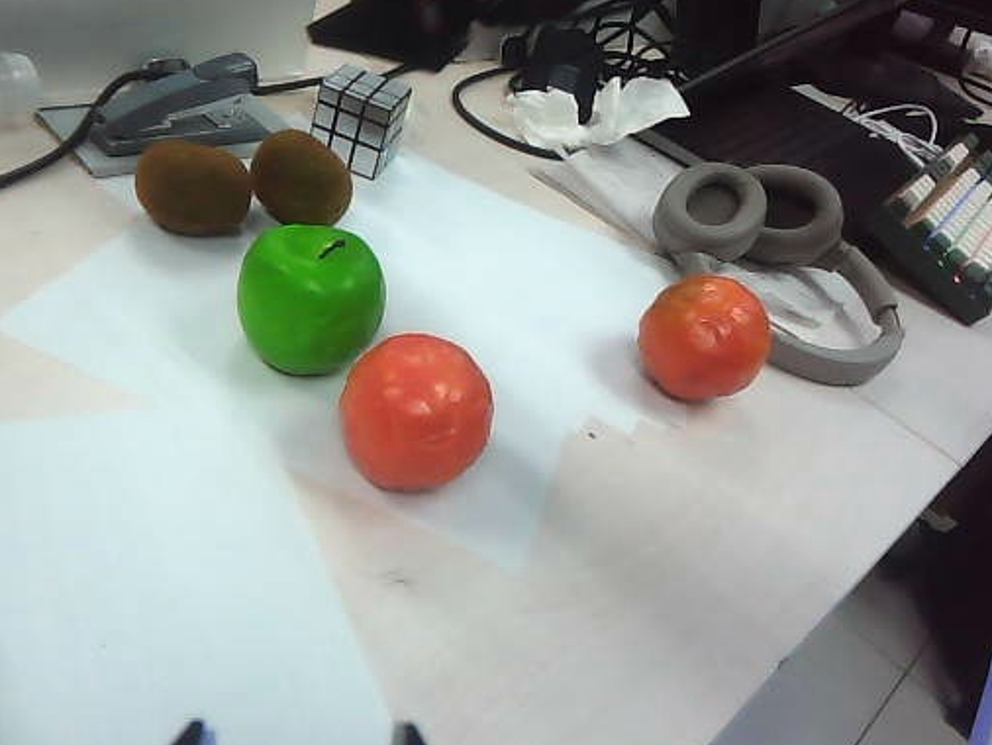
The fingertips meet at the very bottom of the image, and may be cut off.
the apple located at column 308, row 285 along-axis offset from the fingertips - 35 cm
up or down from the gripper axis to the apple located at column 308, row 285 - down
